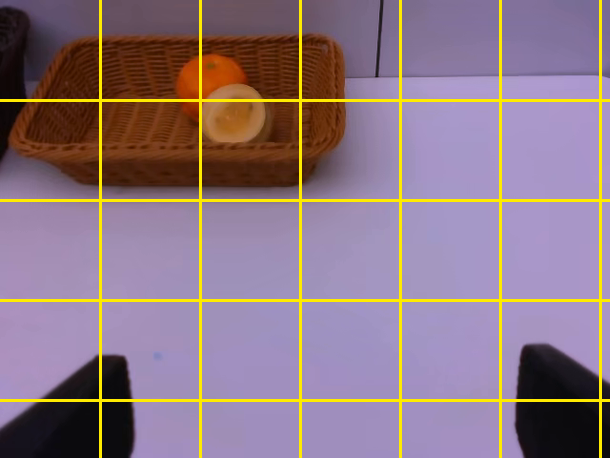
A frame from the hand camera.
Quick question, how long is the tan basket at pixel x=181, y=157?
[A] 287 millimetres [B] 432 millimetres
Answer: A
